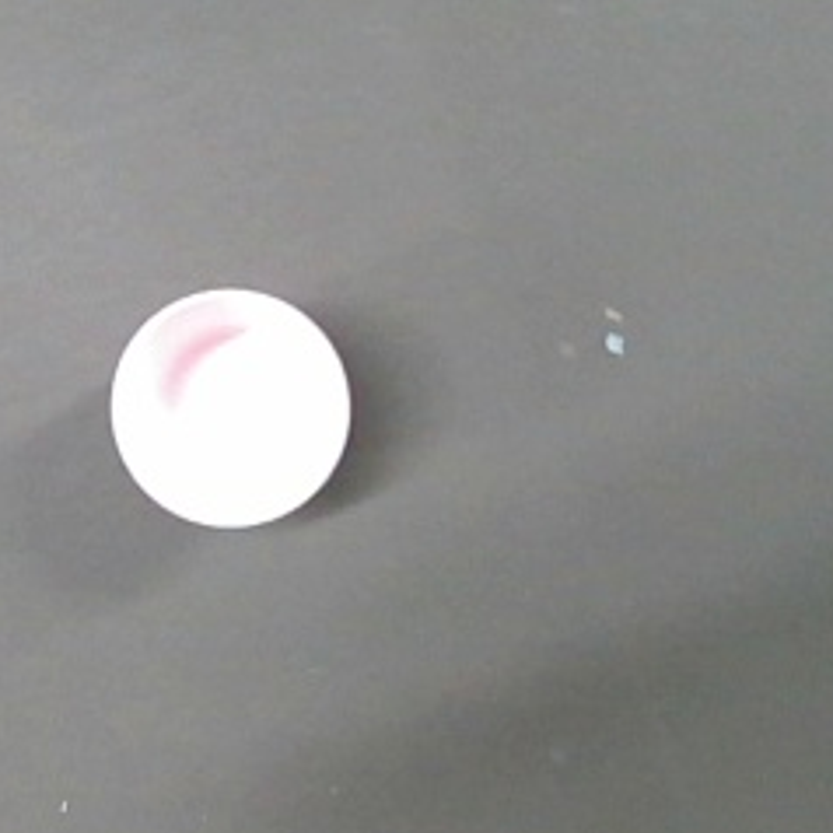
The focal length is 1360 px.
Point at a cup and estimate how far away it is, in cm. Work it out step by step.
Pixel: (229, 407)
Endpoints: (110, 407), (351, 407)
Span in pixels = 351 - 110 = 241 px
Real span ~ 8.1 cm
Distance = focal length * real span / span in pixels = 1360 * 8.1 / 241 = 45.7 cm
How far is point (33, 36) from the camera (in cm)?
48.9
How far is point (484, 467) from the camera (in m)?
0.530
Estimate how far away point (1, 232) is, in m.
0.504
